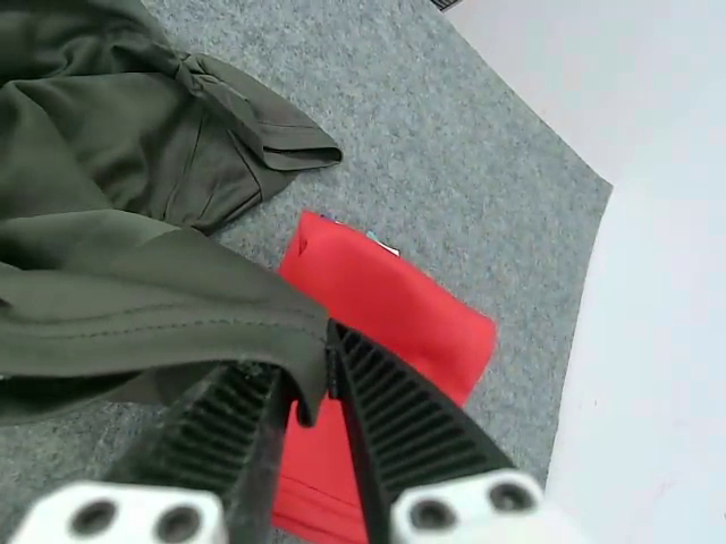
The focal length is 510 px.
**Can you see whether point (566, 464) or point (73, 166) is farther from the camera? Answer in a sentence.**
Of point (566, 464) and point (73, 166), the one farther from the camera is point (566, 464).

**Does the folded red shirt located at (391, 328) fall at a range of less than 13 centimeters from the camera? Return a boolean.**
False

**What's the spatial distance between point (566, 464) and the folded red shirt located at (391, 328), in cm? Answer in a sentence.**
Point (566, 464) and the folded red shirt located at (391, 328) sit about 32.0 centimeters from each other.

